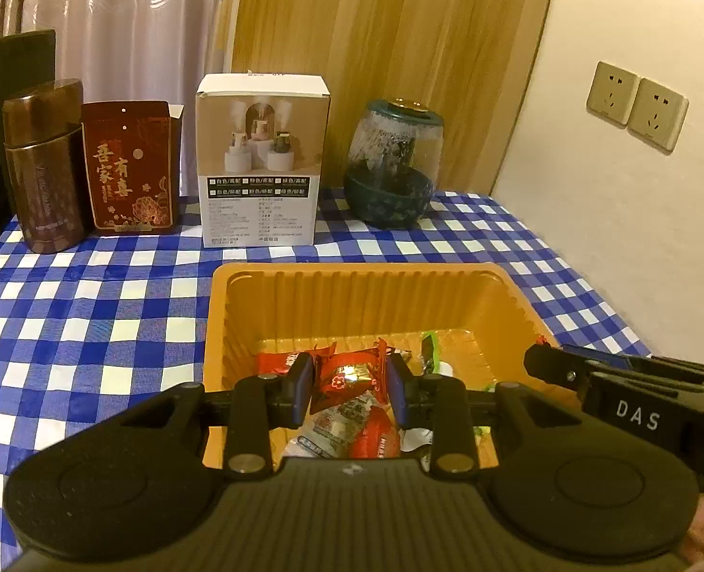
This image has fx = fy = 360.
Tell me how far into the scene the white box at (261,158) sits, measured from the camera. Estimated at 33 centimetres.
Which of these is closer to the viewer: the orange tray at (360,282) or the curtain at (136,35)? The orange tray.
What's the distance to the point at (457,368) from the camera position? The camera is 31 centimetres from the point at (457,368).
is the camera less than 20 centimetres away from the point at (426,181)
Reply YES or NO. NO.
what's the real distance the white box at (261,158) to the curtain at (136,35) That's roughly 112 centimetres.
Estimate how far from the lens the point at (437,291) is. Somewhere near 32 centimetres.
